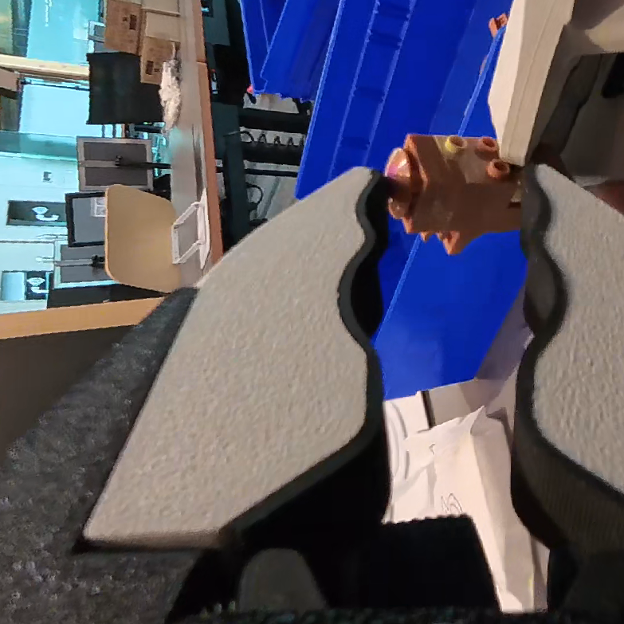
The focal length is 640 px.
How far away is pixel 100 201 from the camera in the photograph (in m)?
2.796

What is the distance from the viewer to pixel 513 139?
134 mm

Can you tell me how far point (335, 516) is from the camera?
7.5 cm

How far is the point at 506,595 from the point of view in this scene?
412mm

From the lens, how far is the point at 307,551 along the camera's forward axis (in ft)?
0.247

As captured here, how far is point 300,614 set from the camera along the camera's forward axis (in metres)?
0.058

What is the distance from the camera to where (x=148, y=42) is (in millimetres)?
2731

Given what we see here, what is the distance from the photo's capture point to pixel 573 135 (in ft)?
0.570

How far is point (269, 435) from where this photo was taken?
76 millimetres
